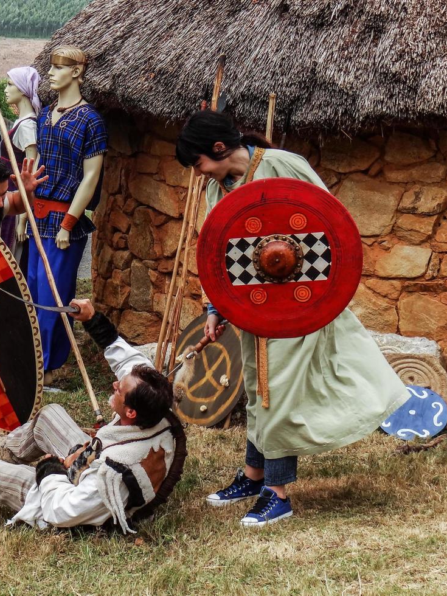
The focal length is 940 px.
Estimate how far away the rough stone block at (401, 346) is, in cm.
512.9
